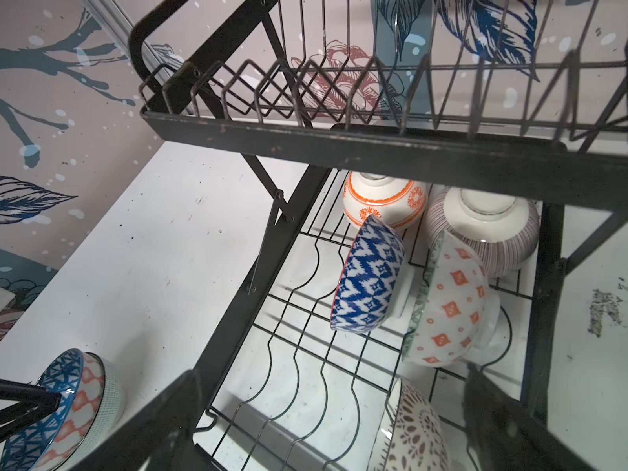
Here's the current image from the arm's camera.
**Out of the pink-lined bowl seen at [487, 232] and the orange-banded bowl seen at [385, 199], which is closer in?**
the pink-lined bowl

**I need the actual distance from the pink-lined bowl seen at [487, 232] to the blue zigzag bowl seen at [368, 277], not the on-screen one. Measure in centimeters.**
12.6 centimetres

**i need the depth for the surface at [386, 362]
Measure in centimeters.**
27.9 centimetres

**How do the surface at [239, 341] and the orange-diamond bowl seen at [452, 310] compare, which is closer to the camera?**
the orange-diamond bowl seen at [452, 310]

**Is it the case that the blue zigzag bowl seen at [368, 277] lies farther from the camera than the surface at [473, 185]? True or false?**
true

